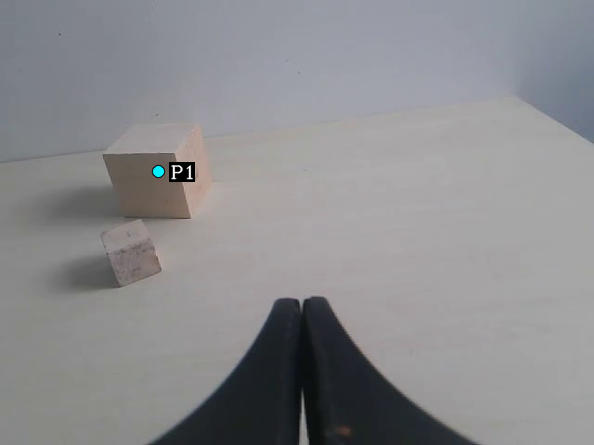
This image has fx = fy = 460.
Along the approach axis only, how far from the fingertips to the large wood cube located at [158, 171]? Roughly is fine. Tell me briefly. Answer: 340 millimetres or so.
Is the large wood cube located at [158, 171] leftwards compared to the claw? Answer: yes
